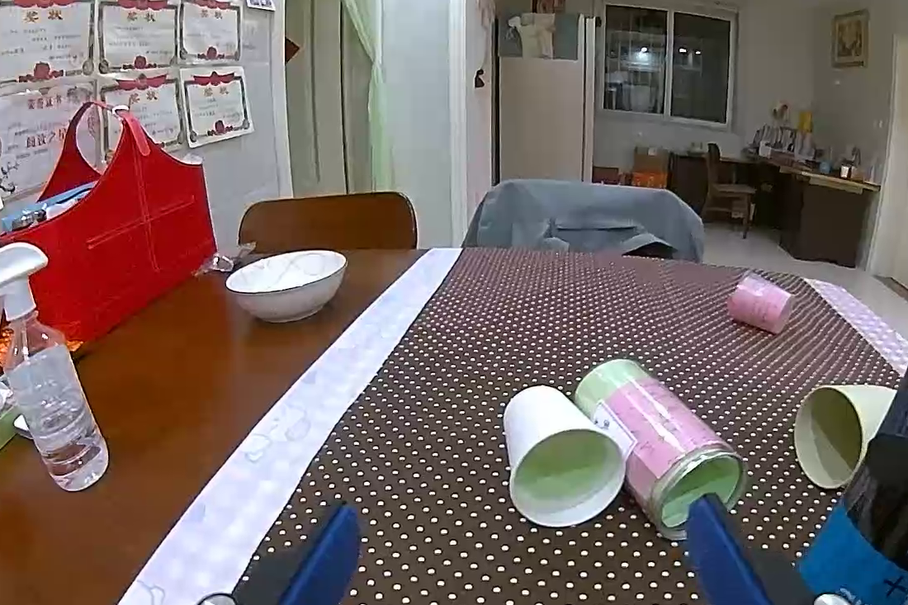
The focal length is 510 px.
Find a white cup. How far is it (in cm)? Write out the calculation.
Location: (569, 468)
Edges: (513, 502), (589, 420)
Size in the image = √((589 - 513)² + (502 - 420)²) = 112 px
Real size ≈ 7.0 cm
Distance = focal length × real size / size in the image = 510 × 7.0 / 112 = 31.9 cm
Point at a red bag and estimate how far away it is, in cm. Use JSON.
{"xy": [143, 229], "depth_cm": 64.2}
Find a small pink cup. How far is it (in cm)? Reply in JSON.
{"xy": [762, 304], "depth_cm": 56.5}
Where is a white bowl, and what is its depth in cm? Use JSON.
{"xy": [280, 293], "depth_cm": 55.4}
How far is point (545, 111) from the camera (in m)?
3.484
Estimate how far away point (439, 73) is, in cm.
207.2
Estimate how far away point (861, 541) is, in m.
0.157
